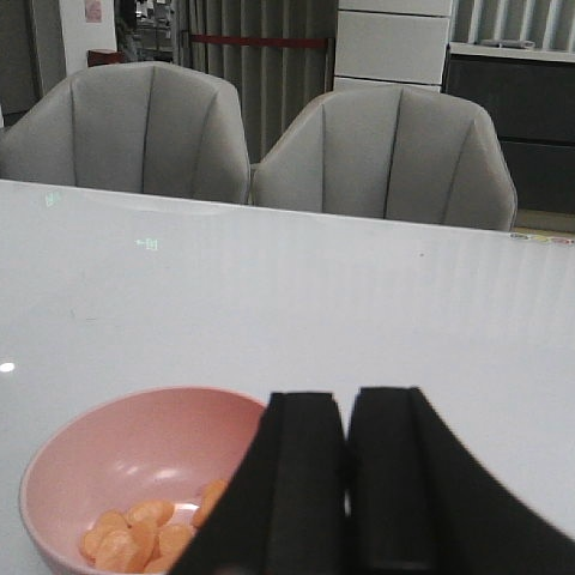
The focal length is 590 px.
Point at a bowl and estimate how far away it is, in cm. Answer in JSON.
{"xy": [156, 443], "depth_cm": 35.9}
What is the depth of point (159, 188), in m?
1.22
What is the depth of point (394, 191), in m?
1.17
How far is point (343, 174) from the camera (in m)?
1.16
